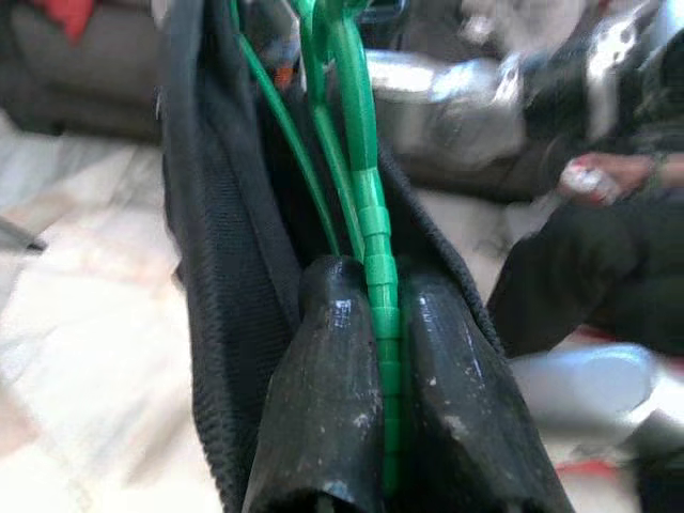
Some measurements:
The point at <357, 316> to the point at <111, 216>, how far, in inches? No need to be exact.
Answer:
50
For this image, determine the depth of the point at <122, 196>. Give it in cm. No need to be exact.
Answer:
122
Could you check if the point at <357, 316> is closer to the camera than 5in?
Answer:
yes
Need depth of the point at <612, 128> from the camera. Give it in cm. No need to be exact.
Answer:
24
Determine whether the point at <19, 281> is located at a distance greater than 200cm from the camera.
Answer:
no
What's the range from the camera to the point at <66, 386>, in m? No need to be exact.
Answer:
0.85
